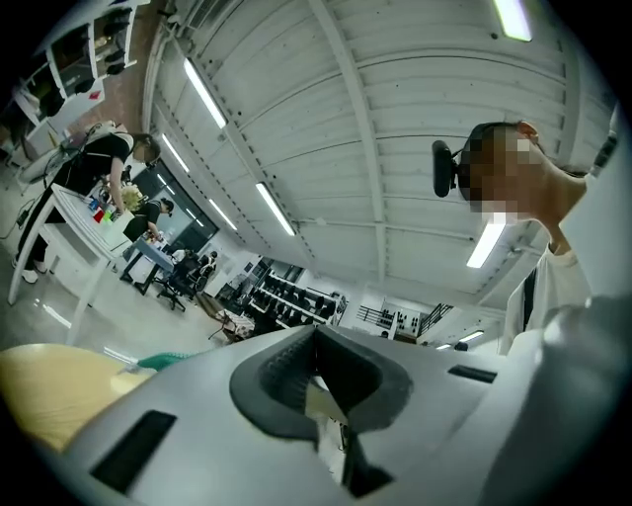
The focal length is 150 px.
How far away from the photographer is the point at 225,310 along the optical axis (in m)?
2.456

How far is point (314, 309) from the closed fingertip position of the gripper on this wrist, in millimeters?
2958

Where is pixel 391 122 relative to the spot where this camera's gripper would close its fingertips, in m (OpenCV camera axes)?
(0.740, -1.325, 0.958)

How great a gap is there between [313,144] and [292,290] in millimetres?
2668

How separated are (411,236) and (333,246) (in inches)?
65.55

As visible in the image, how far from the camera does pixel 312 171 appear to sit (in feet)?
6.602

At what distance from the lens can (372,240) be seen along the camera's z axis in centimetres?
254.4

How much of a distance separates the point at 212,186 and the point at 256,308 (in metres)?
3.369

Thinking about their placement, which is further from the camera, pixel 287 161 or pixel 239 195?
pixel 239 195

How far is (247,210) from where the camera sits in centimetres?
390.1

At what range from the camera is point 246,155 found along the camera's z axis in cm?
209.6

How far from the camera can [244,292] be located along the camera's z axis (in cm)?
493.2

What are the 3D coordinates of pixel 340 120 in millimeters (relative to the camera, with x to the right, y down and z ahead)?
(281, -1439, 1280)

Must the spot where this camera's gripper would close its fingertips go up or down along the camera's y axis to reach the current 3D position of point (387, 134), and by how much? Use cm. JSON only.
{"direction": "up", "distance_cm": 125.7}

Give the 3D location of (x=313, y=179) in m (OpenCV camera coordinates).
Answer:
(-0.008, -1.121, 2.118)

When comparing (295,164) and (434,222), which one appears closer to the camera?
(434,222)

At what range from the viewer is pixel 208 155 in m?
2.668

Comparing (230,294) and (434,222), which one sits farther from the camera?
(230,294)

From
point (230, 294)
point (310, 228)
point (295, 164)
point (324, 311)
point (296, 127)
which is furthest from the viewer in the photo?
point (230, 294)

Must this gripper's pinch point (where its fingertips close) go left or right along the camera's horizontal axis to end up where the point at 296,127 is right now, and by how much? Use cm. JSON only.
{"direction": "left", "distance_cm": 22.6}

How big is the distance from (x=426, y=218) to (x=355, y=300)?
2113 millimetres

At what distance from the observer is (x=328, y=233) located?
9.950 feet

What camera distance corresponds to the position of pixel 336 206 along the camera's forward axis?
2.340m

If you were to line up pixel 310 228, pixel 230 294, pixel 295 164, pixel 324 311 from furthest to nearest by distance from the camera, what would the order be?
pixel 230 294
pixel 310 228
pixel 324 311
pixel 295 164

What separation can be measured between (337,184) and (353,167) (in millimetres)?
364

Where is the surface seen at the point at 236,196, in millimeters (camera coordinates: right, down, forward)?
(-2036, -1507, 3529)

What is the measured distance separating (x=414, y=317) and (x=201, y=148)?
9.613 m
